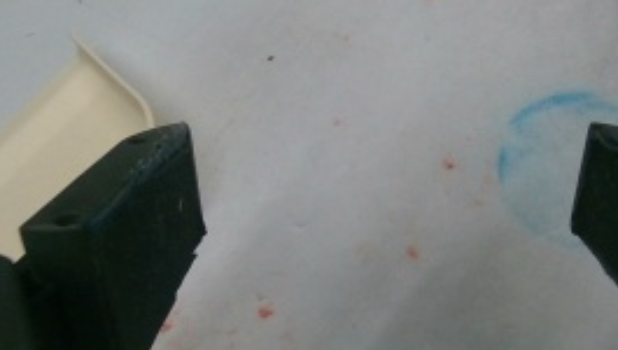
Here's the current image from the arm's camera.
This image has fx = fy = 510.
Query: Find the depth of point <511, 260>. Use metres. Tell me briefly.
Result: About 0.130 m from the camera.
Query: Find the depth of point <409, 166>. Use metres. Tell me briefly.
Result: About 0.154 m from the camera.
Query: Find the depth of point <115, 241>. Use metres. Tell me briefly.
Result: About 0.078 m from the camera.
